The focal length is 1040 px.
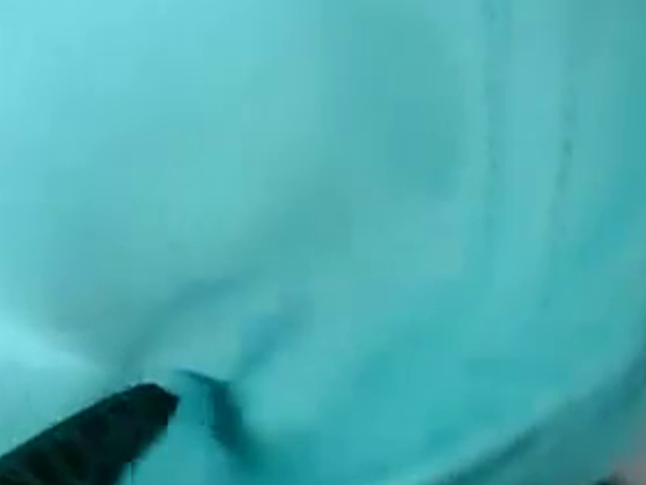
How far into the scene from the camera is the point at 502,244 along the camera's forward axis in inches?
4.30

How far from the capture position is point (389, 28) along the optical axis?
0.103m

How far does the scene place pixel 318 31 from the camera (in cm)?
10.4

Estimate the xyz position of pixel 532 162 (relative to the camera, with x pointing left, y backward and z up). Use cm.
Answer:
(-2.0, -10.5, 0.8)

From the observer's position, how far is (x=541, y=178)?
106 mm

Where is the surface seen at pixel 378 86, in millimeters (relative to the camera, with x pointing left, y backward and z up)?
(-5, -105, 16)

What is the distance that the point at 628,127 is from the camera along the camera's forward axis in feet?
0.338

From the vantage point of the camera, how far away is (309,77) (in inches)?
4.16

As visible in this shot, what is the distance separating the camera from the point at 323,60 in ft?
0.344

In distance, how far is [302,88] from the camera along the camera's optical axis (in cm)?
10.6

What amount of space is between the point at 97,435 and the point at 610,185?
0.059m

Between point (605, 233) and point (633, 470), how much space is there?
0.035m

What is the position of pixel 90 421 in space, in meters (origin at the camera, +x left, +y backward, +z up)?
(0.026, -0.114, -0.020)

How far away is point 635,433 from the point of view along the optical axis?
121 mm
